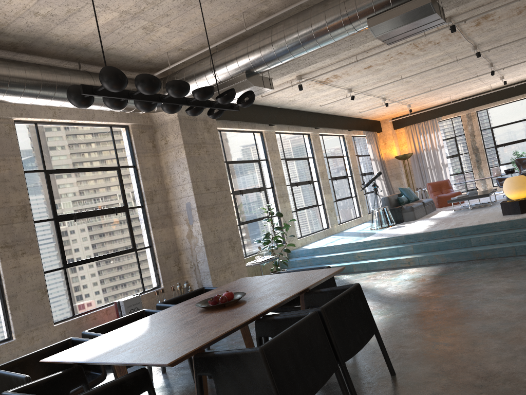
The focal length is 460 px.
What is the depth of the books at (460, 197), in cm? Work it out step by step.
Edges: (451, 198), (468, 195)
Physical span ≈ 42.2 cm
Apparent span = √((468 - 451)² + (198 - 195)²) = 17 px
Depth = focal length · physical span / apparent span = 460 · 42.2 / 17 = 1141.9 cm
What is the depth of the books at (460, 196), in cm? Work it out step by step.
Edges: (451, 198), (468, 196)
Physical span ≈ 41.4 cm
Apparent span = √((468 - 451)² + (198 - 196)²) = 17 px
Depth = focal length · physical span / apparent span = 460 · 41.4 / 17 = 1120.2 cm
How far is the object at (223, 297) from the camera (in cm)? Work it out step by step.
Edges: (209, 303), (233, 293)
Physical span ≈ 22.4 cm
Apparent span = √((233 - 209)² + (303 - 293)²) = 26 px
Depth = focal length · physical span / apparent span = 460 · 22.4 / 26 = 396.3 cm
